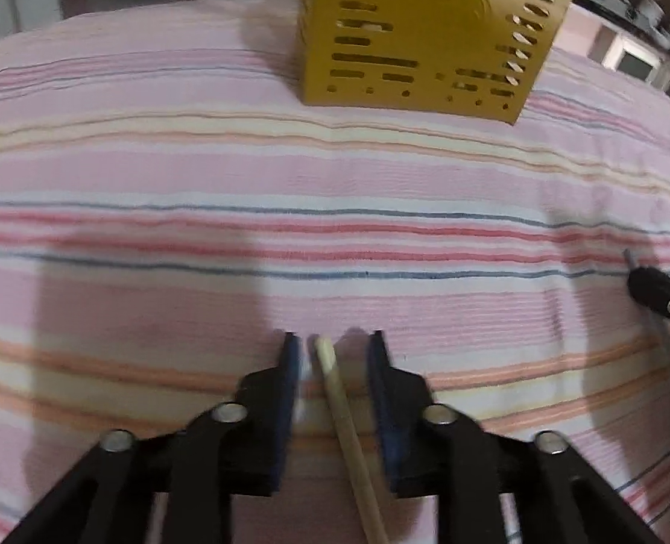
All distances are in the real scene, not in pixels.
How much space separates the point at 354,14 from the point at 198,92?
0.332 ft

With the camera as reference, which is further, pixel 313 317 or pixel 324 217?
pixel 324 217

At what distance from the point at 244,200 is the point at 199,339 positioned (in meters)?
0.06

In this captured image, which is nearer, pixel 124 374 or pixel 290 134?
pixel 124 374

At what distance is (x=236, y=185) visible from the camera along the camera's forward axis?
15.9cm

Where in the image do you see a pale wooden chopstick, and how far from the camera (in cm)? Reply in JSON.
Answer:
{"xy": [352, 447], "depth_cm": 11.1}

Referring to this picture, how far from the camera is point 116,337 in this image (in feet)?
0.38

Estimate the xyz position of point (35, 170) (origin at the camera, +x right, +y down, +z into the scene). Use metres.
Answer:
(-0.161, -0.052, 0.147)

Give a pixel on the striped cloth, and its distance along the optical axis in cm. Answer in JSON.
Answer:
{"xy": [149, 206], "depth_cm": 14.7}

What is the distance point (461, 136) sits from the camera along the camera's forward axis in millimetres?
203

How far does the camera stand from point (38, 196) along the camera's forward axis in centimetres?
14.0

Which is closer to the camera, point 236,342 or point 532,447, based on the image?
point 532,447

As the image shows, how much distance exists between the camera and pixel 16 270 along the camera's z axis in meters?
0.12

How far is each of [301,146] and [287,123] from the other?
0.068 feet

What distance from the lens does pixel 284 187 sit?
0.533ft

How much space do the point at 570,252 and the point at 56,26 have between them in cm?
47.3

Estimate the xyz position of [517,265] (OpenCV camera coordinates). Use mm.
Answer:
(84, -2, 157)

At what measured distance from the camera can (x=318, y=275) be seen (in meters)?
0.14

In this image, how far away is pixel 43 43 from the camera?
21.4 cm
